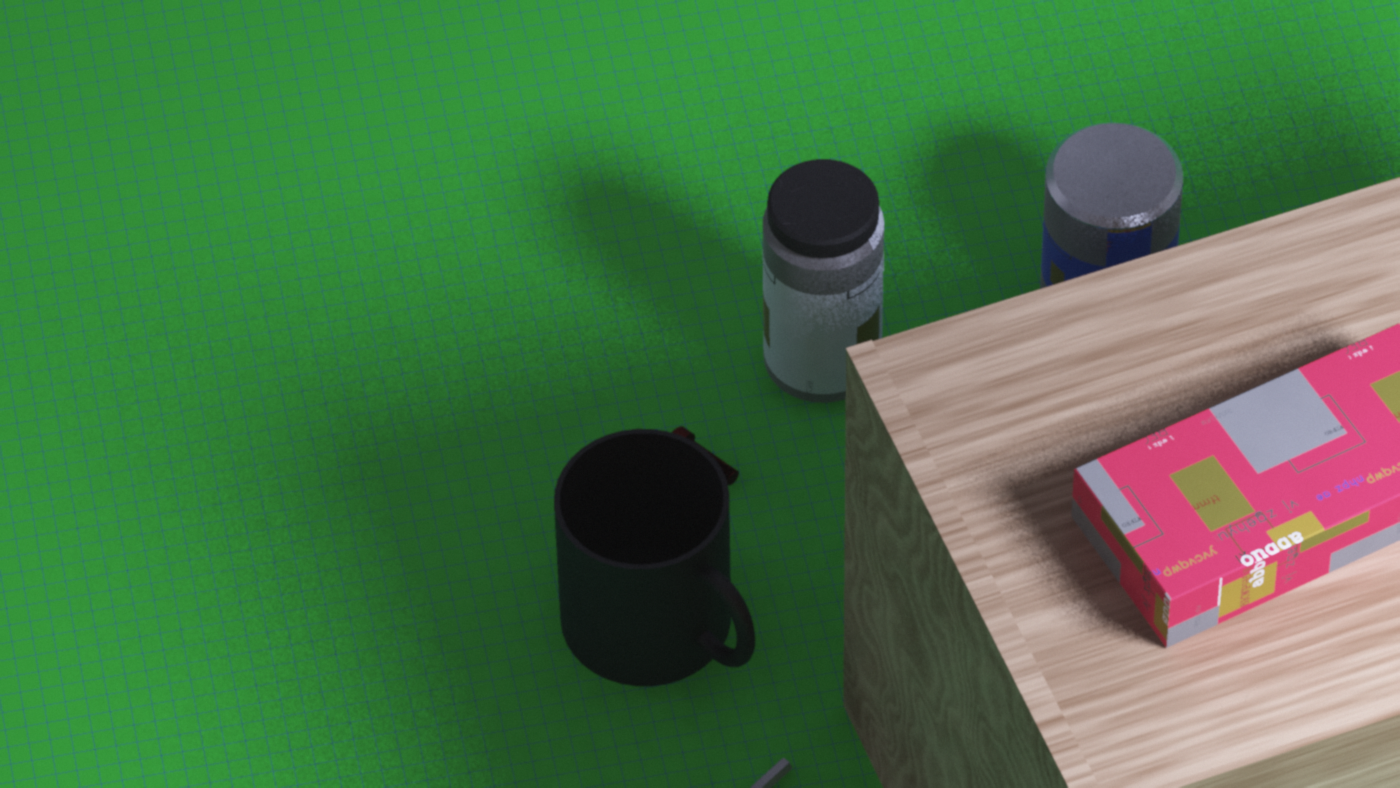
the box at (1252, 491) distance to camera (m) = 2.88
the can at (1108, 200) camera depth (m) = 3.29
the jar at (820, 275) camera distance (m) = 3.25
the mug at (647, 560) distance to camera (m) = 3.27
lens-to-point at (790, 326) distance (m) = 3.29
